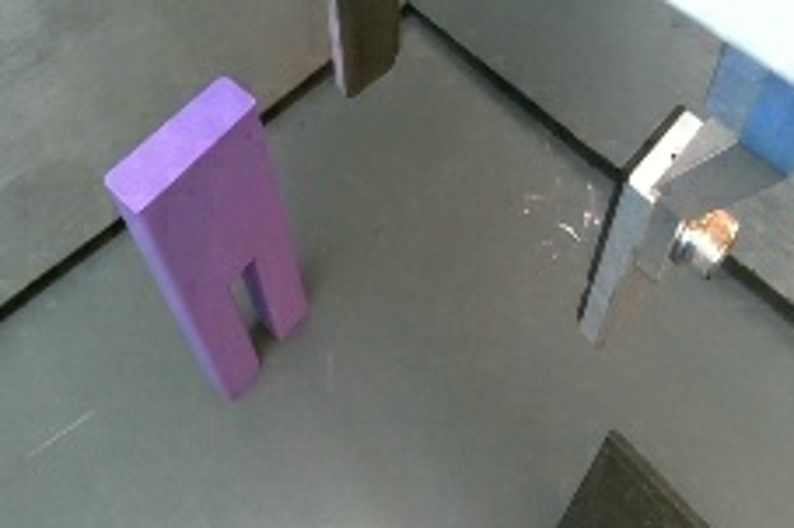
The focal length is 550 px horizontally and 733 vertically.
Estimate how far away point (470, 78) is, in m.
0.363
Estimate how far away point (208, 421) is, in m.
0.253
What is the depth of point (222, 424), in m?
0.252
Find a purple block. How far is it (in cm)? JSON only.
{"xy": [201, 201], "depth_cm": 19.7}
